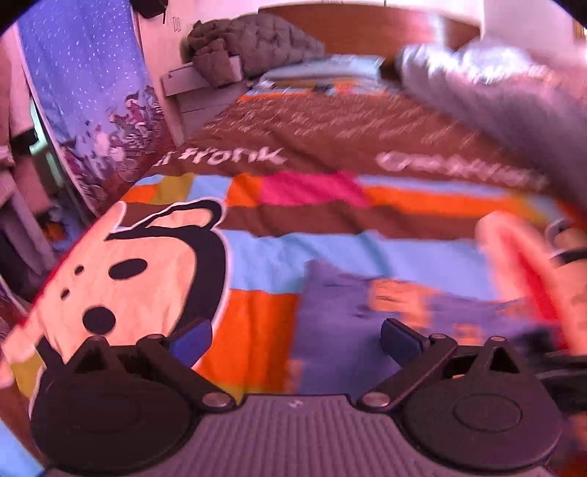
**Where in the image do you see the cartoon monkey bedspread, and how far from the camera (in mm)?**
column 257, row 257, 284 mm

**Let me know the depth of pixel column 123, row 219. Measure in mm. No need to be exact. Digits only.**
331

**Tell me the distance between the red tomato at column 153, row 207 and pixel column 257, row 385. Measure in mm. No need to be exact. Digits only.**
not in view

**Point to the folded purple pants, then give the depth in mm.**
column 352, row 312, 189 mm

